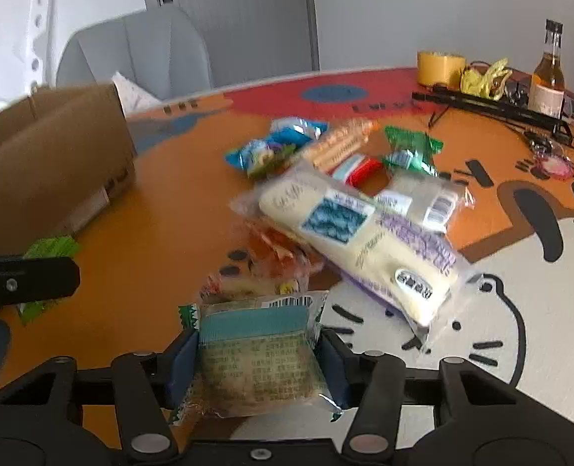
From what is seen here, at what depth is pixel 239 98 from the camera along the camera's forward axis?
1.698ft

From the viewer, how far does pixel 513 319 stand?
0.18 metres

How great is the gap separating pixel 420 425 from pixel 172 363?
0.11 metres

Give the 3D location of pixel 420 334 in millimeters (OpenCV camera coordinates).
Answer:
(71, 52, 182)

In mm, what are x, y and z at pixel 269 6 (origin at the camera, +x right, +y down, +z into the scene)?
(-74, -1230, 1748)

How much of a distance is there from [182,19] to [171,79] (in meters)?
0.20

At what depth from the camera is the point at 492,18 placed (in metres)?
0.75

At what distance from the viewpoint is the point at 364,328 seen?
189 mm

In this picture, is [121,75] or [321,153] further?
[121,75]

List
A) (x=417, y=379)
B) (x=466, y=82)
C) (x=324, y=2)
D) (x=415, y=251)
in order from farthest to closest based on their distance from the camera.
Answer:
1. (x=324, y=2)
2. (x=466, y=82)
3. (x=415, y=251)
4. (x=417, y=379)

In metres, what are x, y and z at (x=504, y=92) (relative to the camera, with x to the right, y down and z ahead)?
(0.313, -0.202, 0.440)

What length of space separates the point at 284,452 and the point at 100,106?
0.967ft

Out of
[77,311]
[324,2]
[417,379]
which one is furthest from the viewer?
[324,2]

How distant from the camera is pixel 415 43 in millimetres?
1119

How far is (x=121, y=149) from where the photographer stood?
0.29 m

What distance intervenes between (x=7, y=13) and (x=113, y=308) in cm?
205.4

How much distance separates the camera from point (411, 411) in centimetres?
14.8

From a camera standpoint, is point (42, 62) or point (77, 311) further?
point (42, 62)

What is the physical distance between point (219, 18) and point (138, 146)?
1.67 metres

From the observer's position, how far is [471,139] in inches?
14.30

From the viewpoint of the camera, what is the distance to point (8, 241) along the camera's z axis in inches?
8.13

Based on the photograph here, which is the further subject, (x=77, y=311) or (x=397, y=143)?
(x=397, y=143)

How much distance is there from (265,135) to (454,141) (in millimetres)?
206
